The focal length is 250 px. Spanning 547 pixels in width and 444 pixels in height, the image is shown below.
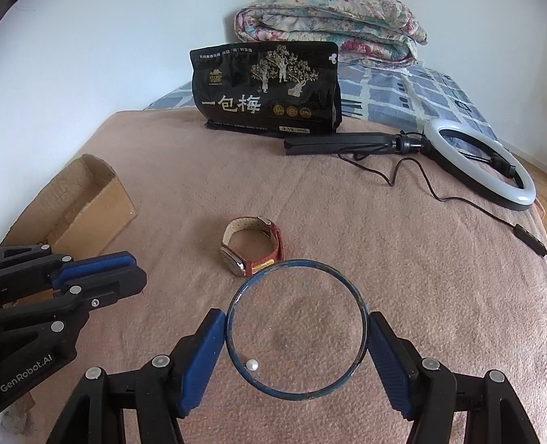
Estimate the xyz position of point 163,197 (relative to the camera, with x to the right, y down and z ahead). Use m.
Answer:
(-0.143, -0.034, 0.302)

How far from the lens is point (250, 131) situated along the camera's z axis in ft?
1.282

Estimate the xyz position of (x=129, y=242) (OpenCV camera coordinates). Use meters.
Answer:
(-0.170, 0.020, 0.256)

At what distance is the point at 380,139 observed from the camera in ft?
1.060

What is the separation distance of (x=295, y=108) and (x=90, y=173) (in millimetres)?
343

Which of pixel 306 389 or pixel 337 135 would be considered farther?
pixel 337 135

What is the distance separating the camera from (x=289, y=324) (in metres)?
0.186

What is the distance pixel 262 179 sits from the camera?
308mm

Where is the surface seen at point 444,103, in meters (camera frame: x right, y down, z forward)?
(0.518, -0.389, 0.578)

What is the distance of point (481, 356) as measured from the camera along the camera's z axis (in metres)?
0.139

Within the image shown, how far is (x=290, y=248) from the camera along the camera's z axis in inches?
9.28

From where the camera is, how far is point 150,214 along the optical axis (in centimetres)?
28.5

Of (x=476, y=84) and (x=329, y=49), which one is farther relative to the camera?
(x=476, y=84)

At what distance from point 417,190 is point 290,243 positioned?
0.606ft

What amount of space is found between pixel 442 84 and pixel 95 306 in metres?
1.222

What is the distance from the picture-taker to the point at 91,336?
7.10 inches

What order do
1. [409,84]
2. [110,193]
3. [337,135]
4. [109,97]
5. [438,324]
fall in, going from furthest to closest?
[409,84] → [109,97] → [337,135] → [110,193] → [438,324]

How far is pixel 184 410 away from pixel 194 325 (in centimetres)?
14.0

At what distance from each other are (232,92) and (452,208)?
0.357 meters

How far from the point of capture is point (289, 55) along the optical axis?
0.279m

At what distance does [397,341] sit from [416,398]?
0.094ft

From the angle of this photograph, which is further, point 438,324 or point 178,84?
point 178,84

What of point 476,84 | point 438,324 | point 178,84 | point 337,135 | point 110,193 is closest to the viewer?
point 438,324
